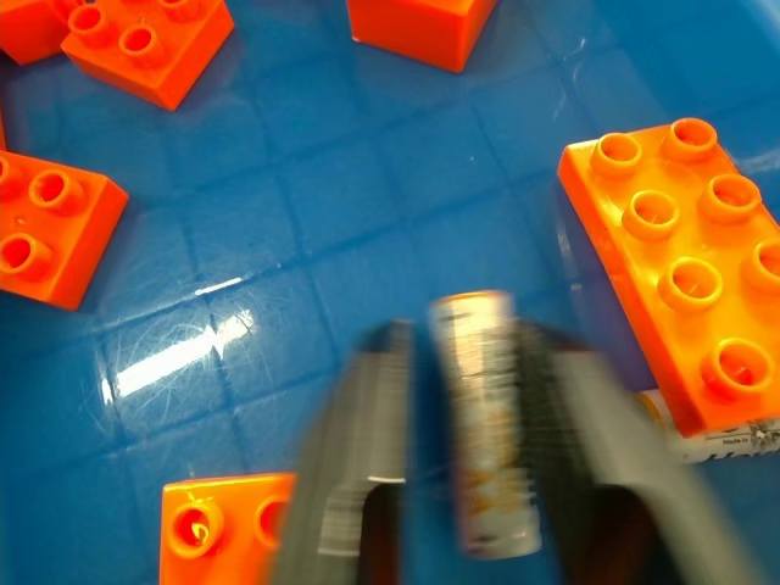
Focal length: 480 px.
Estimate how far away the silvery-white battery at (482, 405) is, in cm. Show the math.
Physical span: about 5.0 cm
Edges: (469, 294), (501, 558)
Apparent span = sqrt((501 - 469)^2 + (558 - 294)^2) = 266 px
Distance = focal length * physical span / apparent span = 480 * 5.0 / 266 = 9.0 cm
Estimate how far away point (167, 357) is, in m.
0.111
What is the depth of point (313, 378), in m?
0.108
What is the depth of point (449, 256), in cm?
11.6
